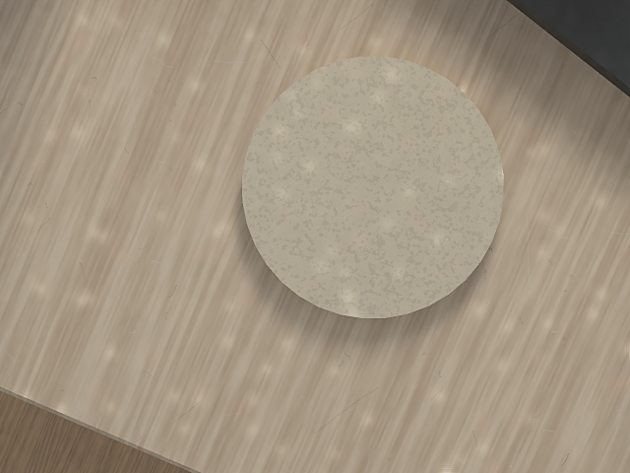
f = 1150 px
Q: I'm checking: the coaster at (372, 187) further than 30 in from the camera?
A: No
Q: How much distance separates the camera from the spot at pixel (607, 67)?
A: 16.3 in
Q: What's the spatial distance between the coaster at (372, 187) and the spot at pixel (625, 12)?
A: 4.4 in
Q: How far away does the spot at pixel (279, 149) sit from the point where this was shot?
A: 16.7 in
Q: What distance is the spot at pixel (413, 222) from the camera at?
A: 16.7 in
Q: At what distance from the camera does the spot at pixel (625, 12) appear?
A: 16.2 in
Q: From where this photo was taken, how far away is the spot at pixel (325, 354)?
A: 17.0 in
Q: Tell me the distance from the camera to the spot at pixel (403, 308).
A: 16.8 in
